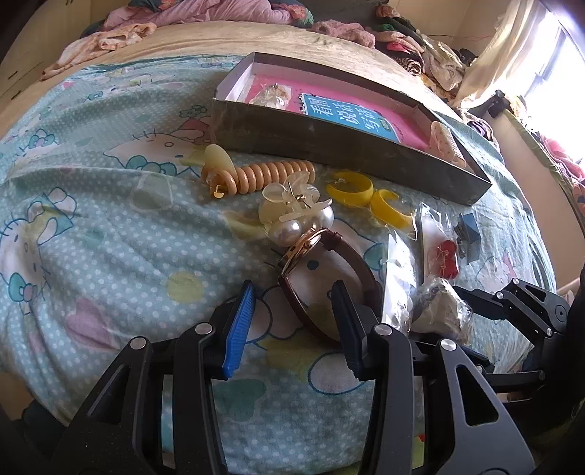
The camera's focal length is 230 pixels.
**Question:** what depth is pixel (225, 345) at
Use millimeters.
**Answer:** approx. 70 millimeters

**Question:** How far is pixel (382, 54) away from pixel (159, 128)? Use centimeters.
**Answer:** approx. 139.5 centimeters

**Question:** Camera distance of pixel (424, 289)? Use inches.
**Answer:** approx. 4.7 inches

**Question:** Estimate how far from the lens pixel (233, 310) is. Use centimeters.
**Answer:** approx. 9.0 centimeters

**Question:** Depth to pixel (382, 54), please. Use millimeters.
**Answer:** approx. 937 millimeters

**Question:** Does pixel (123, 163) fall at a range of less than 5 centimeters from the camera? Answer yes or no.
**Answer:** no

